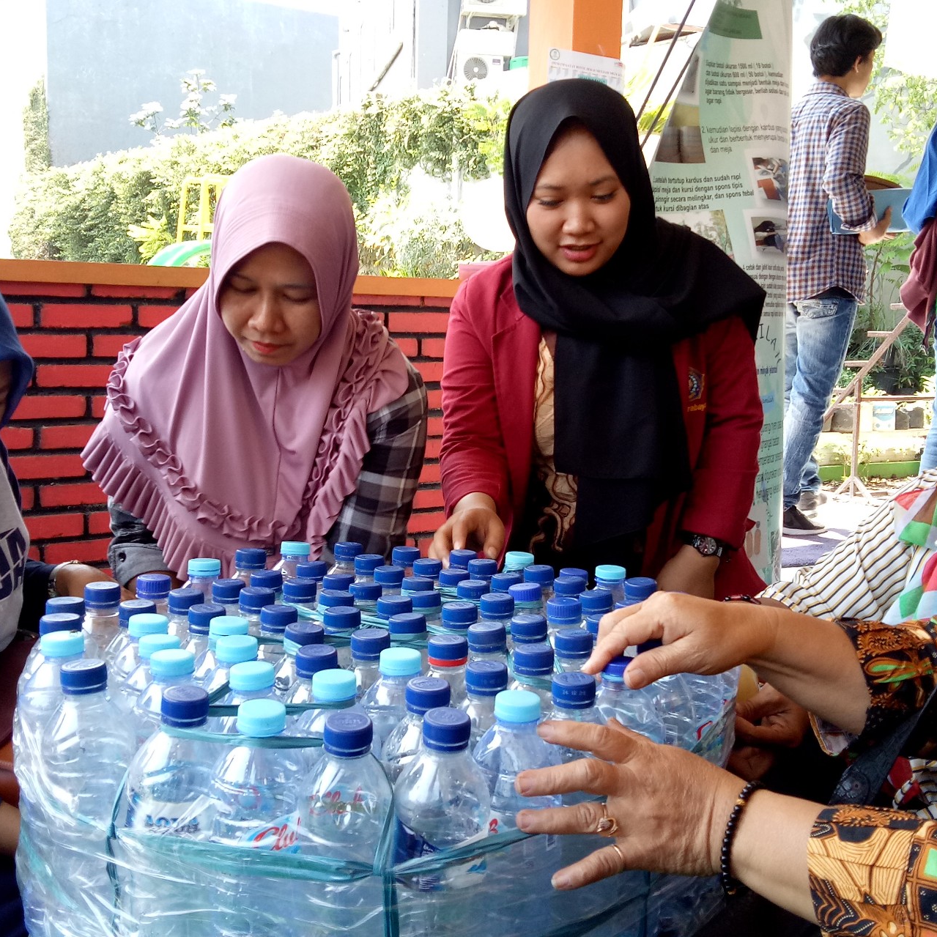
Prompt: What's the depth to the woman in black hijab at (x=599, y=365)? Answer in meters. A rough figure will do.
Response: 1.6 m.

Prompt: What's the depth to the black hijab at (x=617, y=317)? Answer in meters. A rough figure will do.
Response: 1.6 m.

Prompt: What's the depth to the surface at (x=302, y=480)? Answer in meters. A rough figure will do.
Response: 1.6 m.

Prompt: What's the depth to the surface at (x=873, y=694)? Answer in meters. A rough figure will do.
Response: 1.1 m.

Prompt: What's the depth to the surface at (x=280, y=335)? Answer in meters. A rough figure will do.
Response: 1.5 m.

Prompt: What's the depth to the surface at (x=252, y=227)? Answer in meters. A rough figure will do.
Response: 1.5 m.

